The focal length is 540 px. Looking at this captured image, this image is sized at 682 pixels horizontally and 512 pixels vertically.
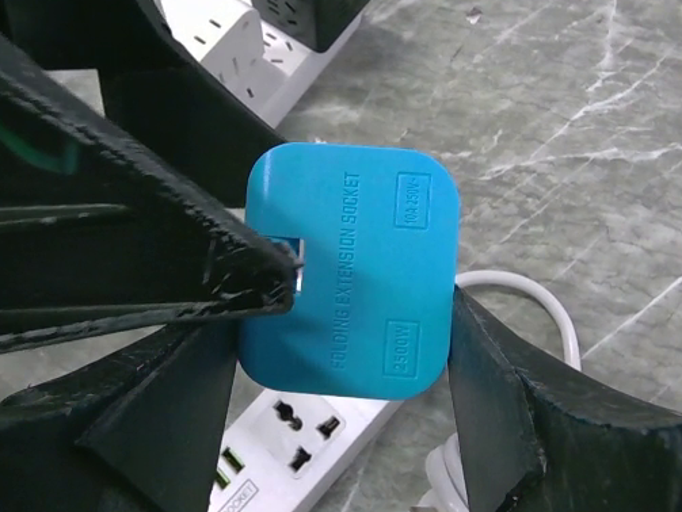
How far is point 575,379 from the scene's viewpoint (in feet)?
0.278

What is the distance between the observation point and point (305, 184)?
0.137m

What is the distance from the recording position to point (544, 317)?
27.4cm

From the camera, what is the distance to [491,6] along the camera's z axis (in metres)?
0.360

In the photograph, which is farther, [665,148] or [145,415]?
[665,148]

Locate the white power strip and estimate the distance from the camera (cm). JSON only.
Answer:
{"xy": [303, 435], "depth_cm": 24.8}

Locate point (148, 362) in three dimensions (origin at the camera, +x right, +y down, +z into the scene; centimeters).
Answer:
(-3.3, 1.8, 9.4)

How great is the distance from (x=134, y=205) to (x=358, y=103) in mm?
272

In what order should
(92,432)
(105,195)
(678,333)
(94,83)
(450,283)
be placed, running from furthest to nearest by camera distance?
(94,83) → (678,333) → (450,283) → (105,195) → (92,432)

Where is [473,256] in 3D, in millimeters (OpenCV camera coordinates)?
(74, 0, 295)

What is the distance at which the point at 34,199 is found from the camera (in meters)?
0.097

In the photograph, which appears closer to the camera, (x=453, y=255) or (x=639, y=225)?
(x=453, y=255)

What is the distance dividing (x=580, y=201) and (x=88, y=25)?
0.253 metres

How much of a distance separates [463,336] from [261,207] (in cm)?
6.0

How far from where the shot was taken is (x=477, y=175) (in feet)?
1.028

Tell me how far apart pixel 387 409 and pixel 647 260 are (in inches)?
6.21

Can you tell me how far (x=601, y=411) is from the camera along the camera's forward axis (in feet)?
0.221

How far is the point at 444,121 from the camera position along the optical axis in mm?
333
